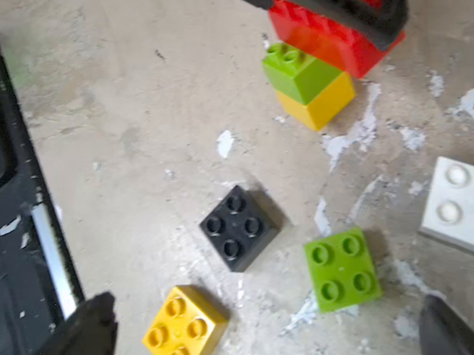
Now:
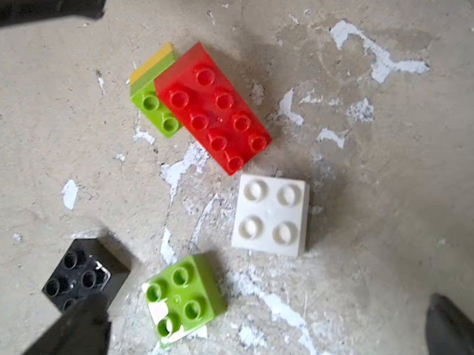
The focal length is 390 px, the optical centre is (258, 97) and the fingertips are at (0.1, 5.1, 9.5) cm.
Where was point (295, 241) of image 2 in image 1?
out of view
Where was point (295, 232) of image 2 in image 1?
out of view
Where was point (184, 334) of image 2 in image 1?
[340, 305]
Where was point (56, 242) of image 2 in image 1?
[207, 186]
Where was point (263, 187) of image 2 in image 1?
[466, 174]
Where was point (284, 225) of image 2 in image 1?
out of view
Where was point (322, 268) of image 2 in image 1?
out of view
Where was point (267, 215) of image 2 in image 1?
[468, 204]
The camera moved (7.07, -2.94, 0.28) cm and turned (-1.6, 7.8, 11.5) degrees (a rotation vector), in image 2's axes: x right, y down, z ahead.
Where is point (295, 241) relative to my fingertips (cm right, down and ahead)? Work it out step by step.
Same point in image 1: out of view, so can't triangulate
Estimated depth ~ 17.6 cm
Right of the camera ~ 1.7 cm
Down from the camera ~ 6.1 cm
Offset = (right, down, depth) - fingertips = (1.7, 6.1, 17.6) - (0.1, 5.1, 9.5) = (1.6, 1.0, 8.1) cm
Between the fingers? no
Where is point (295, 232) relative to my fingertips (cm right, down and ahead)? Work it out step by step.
Same point in image 1: out of view, so can't triangulate
Estimated depth ~ 17.7 cm
Right of the camera ~ 1.7 cm
Down from the camera ~ 5.7 cm
Offset = (right, down, depth) - fingertips = (1.7, 5.7, 17.7) - (0.1, 5.1, 9.5) = (1.6, 0.6, 8.2) cm
Between the fingers? no
